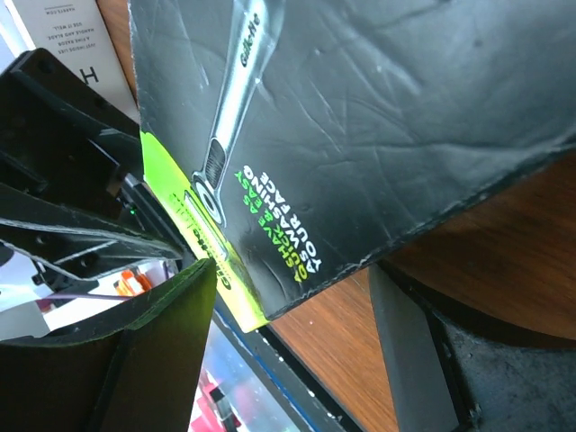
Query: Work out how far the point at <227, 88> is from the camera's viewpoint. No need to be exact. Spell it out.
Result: Nine centimetres
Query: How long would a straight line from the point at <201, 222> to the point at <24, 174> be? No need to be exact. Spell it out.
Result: Thirteen centimetres
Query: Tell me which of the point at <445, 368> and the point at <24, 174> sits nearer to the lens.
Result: The point at <445, 368>
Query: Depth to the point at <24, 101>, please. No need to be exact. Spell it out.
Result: Twenty centimetres
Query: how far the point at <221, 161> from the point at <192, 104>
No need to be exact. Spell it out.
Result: Two centimetres
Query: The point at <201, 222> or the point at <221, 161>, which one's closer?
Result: The point at <221, 161>
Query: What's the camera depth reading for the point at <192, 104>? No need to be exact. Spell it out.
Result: Eleven centimetres
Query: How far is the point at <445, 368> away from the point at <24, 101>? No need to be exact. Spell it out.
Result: Twenty-four centimetres
